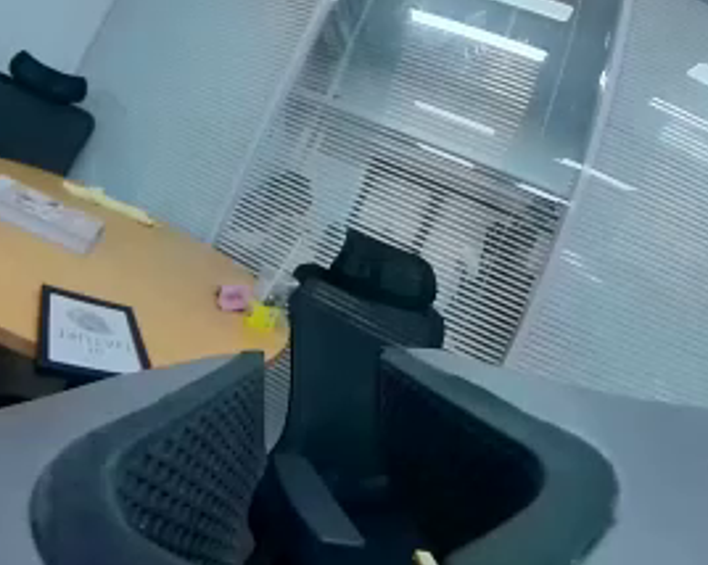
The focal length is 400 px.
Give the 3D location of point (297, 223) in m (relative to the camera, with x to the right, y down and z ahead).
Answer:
(-0.198, -0.203, 1.378)

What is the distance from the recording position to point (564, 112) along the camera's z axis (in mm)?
1189

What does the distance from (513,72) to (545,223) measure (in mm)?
527

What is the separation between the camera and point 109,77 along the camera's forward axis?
142.0 centimetres

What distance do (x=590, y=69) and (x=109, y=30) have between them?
207.1 cm

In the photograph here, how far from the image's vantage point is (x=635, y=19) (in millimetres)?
1074

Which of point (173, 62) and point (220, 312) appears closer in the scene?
point (220, 312)

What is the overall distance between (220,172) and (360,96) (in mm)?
592

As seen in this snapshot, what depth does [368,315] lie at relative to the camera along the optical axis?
1.128 metres

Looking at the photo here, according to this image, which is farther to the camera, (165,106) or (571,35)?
(165,106)

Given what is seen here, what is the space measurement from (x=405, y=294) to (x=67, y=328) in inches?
34.83

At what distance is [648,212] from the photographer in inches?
45.81

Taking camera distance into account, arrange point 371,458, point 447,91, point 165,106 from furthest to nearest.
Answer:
1. point 165,106
2. point 447,91
3. point 371,458

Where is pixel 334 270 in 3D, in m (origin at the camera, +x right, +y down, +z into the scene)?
(-0.053, -0.031, 1.096)

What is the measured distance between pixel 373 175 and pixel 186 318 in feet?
2.689

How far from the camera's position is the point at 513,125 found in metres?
1.222

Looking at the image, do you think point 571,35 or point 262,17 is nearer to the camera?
point 571,35

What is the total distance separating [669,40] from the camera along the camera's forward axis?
106.6 centimetres

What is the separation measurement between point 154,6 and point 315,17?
0.806 metres

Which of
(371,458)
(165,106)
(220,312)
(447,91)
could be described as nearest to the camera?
(220,312)

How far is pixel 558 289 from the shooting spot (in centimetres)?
123.9

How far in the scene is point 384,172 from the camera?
1311 mm

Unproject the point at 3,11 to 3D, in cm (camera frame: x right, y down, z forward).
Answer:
(-148.7, -102.7, 103.7)
